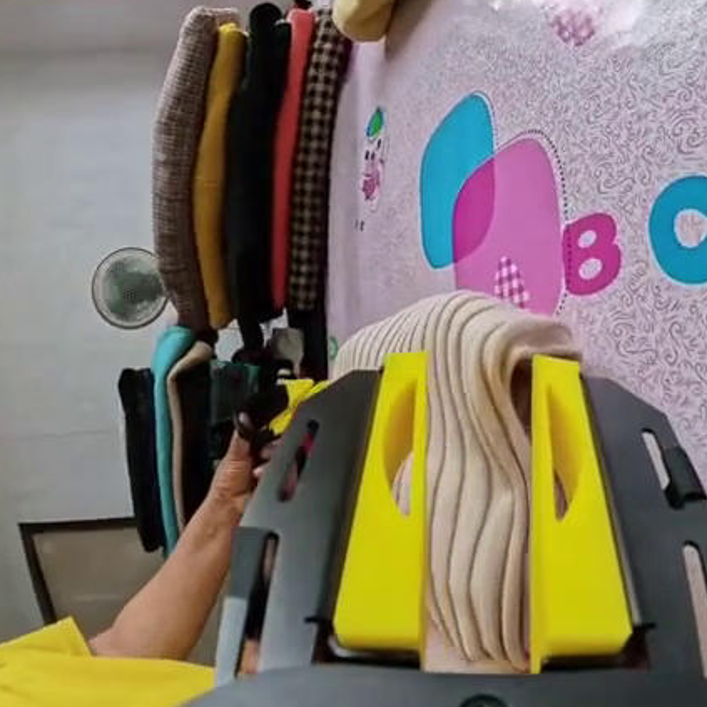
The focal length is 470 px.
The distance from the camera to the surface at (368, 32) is 60.8 cm.
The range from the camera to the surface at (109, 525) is 249.6 cm.
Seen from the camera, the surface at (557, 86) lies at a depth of 25.3 cm.
